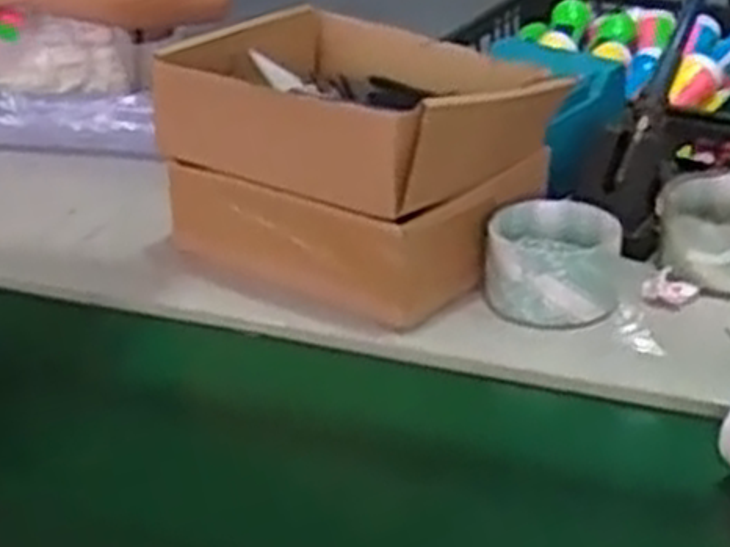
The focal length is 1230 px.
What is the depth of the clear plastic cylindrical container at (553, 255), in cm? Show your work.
Opposite edges: (484, 260), (619, 260)
Physical span: about 8.6 cm
Span in pixels = 619 - 484 = 135 px
Depth = focal length * physical span / span in pixels = 1230 * 8.6 / 135 = 78.4 cm
